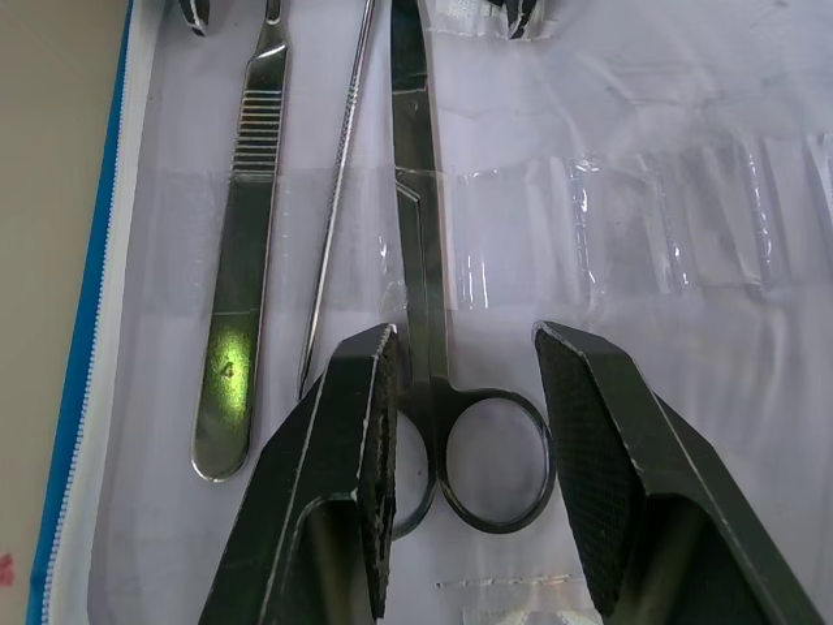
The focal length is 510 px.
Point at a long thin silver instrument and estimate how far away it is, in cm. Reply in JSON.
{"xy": [229, 374], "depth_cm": 10.8}
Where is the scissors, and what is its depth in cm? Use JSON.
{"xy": [432, 402], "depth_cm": 10.7}
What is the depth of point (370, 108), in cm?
12.8
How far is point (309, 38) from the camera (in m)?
0.131
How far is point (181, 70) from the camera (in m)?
0.127
